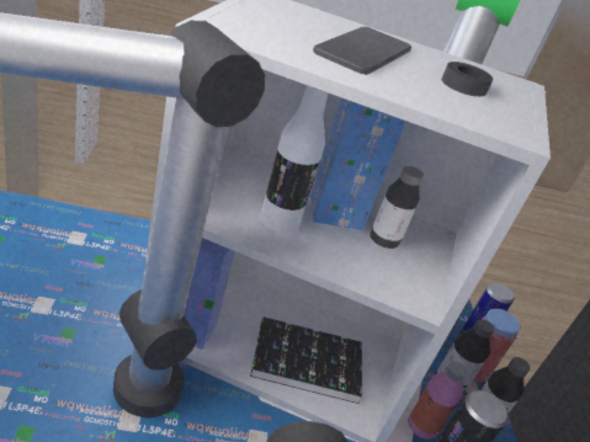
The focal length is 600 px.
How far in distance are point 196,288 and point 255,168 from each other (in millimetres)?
222

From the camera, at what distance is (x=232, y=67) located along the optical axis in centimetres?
58.4

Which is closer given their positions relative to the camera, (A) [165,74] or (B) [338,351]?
(A) [165,74]

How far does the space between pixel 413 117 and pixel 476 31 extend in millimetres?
456

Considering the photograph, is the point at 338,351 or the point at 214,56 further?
the point at 338,351

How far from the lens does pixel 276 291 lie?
114.5cm

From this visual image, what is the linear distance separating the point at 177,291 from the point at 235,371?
0.26m

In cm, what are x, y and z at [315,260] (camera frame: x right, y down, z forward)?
(2.9, 5.4, 82.3)

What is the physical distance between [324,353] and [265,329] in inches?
4.32

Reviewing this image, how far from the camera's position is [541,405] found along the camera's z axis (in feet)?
4.81

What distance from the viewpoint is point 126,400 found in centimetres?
84.9

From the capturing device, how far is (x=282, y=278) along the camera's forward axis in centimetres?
113.1

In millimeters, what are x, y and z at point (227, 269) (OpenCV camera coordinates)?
(-107, 76, 934)

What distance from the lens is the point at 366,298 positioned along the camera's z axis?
0.79m

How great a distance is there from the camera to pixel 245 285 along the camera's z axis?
113.7cm

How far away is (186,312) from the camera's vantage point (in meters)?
0.94
